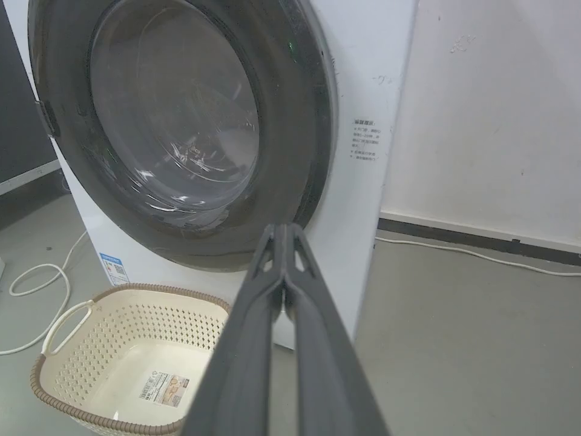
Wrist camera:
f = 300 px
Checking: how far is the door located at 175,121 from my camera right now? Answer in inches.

about 18.6 in

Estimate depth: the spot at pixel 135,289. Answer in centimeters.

about 57.8 cm

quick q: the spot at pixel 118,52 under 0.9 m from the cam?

yes

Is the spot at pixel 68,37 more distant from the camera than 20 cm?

yes

